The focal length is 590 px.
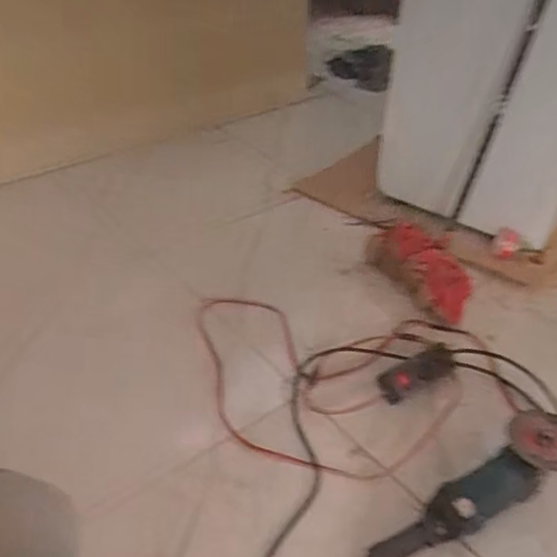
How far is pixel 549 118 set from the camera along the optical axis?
108.9 cm

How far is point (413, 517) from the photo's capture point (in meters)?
0.774

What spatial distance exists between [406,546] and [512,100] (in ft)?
2.620

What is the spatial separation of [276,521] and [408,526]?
0.565ft

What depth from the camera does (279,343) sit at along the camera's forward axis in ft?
3.514

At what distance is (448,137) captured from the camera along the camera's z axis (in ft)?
4.330

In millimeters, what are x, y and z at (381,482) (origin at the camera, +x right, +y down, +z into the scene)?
(145, 286, 825)

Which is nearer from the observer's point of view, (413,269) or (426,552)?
(426,552)

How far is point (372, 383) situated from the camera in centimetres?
96.4

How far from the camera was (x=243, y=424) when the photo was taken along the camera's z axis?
0.898m

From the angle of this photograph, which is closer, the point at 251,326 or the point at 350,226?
the point at 251,326

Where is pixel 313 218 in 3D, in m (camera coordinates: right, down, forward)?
(0.081, -0.139, 1.370)

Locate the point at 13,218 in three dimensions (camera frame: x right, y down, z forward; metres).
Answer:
(-0.638, -0.144, 1.415)

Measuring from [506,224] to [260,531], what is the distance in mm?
826

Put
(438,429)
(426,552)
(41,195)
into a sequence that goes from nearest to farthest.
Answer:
1. (426,552)
2. (438,429)
3. (41,195)

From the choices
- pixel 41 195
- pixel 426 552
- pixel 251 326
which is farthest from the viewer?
pixel 41 195

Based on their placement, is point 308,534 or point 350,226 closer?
point 308,534

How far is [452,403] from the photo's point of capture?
36.00 inches

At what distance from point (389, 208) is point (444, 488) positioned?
781 mm

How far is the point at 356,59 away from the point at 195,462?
2378mm

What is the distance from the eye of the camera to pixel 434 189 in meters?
1.378

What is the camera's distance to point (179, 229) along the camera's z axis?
57.27 inches

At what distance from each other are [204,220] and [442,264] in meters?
0.601
